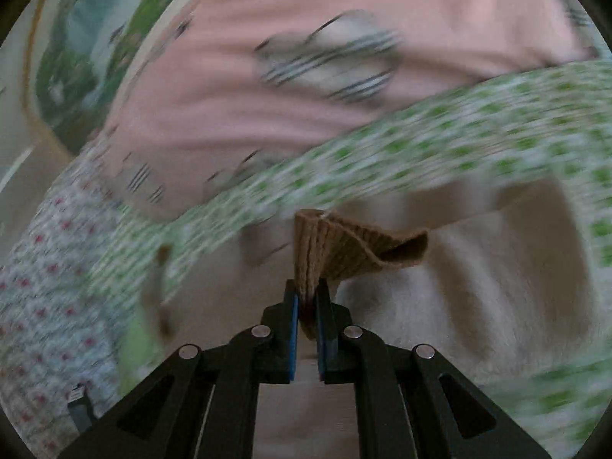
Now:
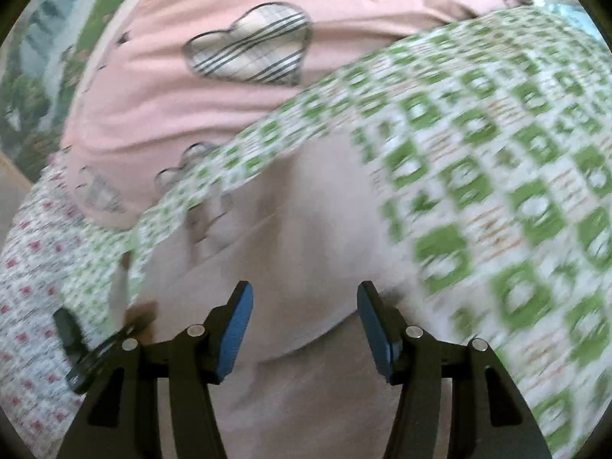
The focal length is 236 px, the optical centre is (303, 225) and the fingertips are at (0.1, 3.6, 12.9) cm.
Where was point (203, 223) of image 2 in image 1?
[261, 251]
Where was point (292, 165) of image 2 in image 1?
[369, 210]
